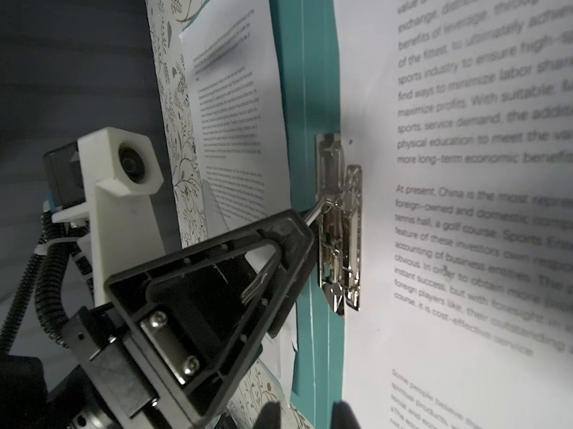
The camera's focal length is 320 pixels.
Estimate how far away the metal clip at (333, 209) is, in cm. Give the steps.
Actual span: about 9.3 cm
Endpoints: (331, 306), (335, 133)
Span in pixels = sqrt((335 - 331)^2 + (306 - 133)^2) = 173 px
Distance from the camera = focal length * actual span / span in pixels = 320 * 9.3 / 173 = 17.2 cm
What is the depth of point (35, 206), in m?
0.478
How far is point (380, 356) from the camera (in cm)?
16.3
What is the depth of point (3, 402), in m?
0.144
